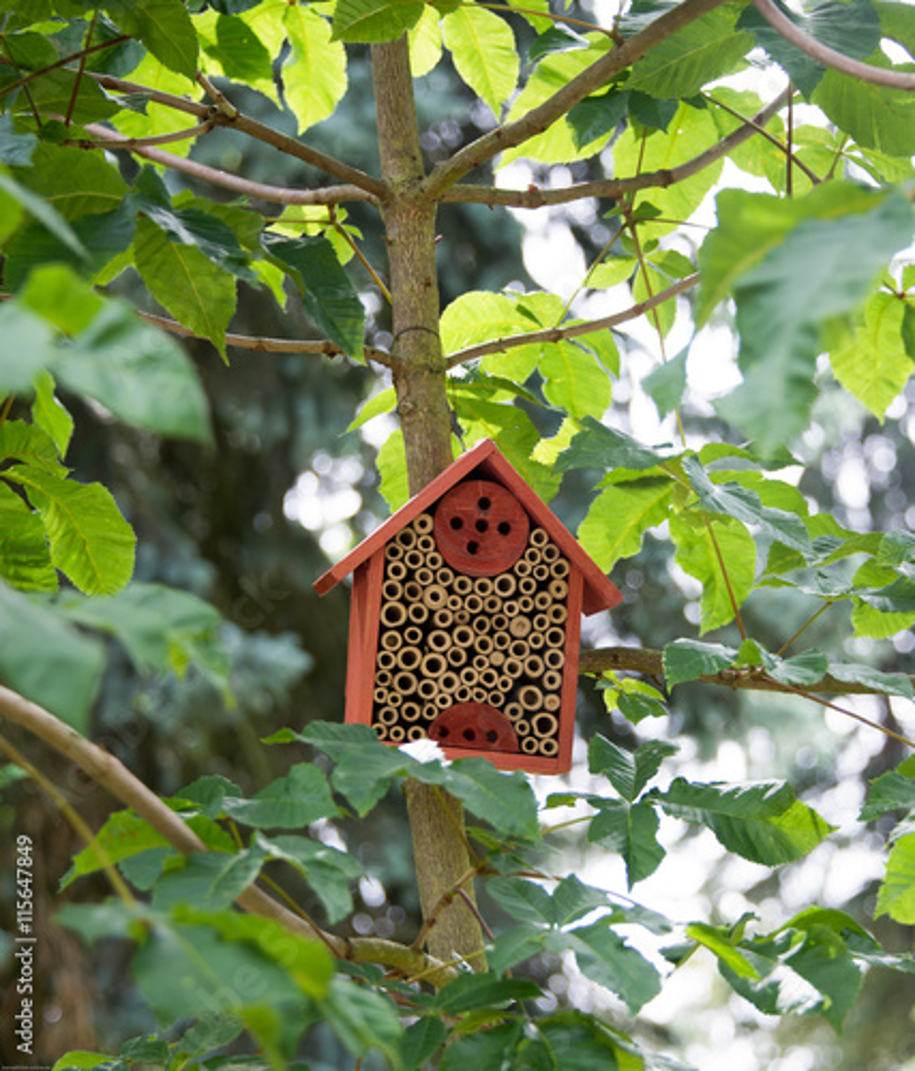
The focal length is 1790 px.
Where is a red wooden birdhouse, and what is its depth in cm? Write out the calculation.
Pixel: (470, 620)
Opposite edges: (466, 457), (478, 752)
Span in pixels = √((478 - 466)² + (752 - 457)²) = 295 px
Physical span ≈ 24.4 cm
Distance = focal length × physical span / span in pixels = 1790 × 24.4 / 295 = 148.1 cm
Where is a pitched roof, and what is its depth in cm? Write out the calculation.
Pixel: (519, 489)
Opposite edges: (388, 517), (616, 587)
Span in pixels = √((616 - 388)² + (587 - 517)²) = 239 px
Physical span ≈ 19.7 cm
Distance = focal length × physical span / span in pixels = 1790 × 19.7 / 239 = 147.5 cm
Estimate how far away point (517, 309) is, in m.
1.619
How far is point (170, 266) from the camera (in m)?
1.263
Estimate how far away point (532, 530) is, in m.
1.509
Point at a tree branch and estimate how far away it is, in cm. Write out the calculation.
Pixel: (622, 185)
Opposite edges: (442, 198), (776, 138)
Span in pixels = √((776 - 442)² + (198 - 138)²) = 339 px
Physical span ≈ 28.3 cm
Distance = focal length × physical span / span in pixels = 1790 × 28.3 / 339 = 149.4 cm
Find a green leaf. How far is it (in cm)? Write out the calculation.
Pixel: (748, 819)
Opposite edges: (654, 793), (823, 838)
Span in pixels = √((823 - 654)² + (838 - 793)²) = 175 px
Physical span ≈ 12.7 cm
Distance = focal length × physical span / span in pixels = 1790 × 12.7 / 175 = 129.9 cm
